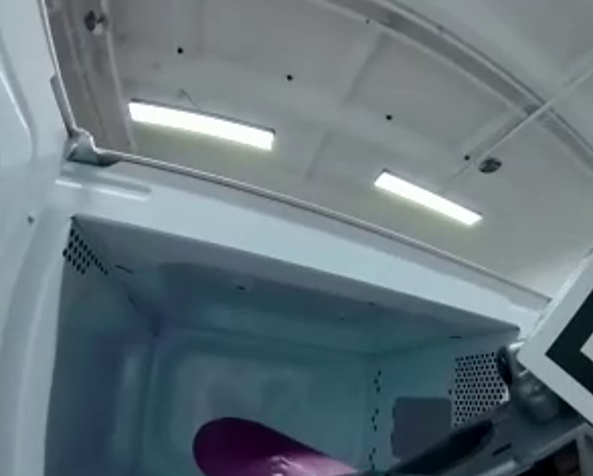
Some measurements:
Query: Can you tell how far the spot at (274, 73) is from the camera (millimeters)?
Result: That's 3003 millimeters.
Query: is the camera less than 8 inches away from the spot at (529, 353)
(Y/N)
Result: Y
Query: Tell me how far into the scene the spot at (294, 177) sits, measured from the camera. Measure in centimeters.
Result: I'd estimate 433.5 centimeters.
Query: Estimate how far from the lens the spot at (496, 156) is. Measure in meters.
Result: It's about 2.978 meters away.
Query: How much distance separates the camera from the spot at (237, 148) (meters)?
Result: That's 4.044 meters.
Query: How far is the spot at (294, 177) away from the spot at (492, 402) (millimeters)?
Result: I get 4265 millimeters.
